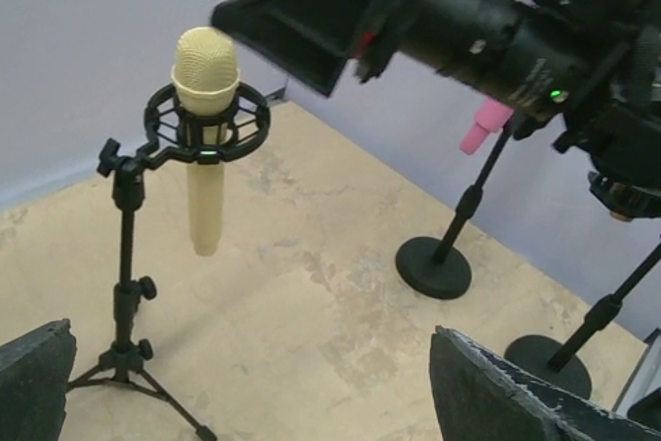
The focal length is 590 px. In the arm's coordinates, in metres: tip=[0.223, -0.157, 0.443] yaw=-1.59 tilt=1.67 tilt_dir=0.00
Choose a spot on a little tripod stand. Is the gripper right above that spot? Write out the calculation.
Little tripod stand: at (124, 360)
Where the gripper would land: below the picture
Gap right in the picture ≈ -0.076 m
Gap up in the picture ≈ 0.244 m
Picture right, in the arm's axes = (cos(yaw), sin(yaw)) = (cos(-1.59), sin(-1.59)) = (-0.019, -1.000)
Picture up, in the arm's axes = (-sin(yaw), cos(yaw)) = (1.000, -0.019)
Move = gap right · picture right + gap up · picture up = -0.076 · (-0.019, -1.000) + 0.244 · (1.000, -0.019) = (0.245, 0.071) m
Goal = tip + move = (0.223, -0.157) + (0.245, 0.071) = (0.468, -0.086) m
Distance to move = √(0.245² + 0.071²) = 0.255 m
Lined up (within 0.02 m)? 0.255 ≥ 0.02, so no
